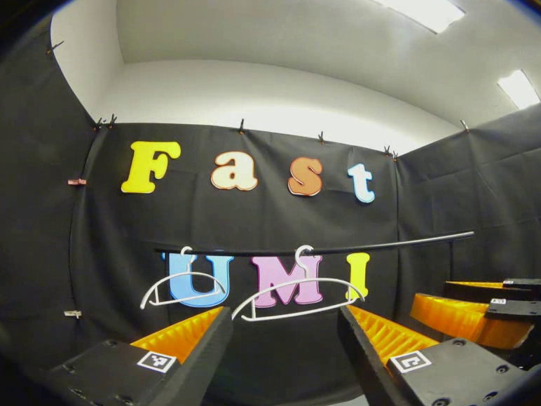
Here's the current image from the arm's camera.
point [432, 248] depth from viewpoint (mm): 1001
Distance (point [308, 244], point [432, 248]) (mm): 724
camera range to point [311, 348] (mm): 899
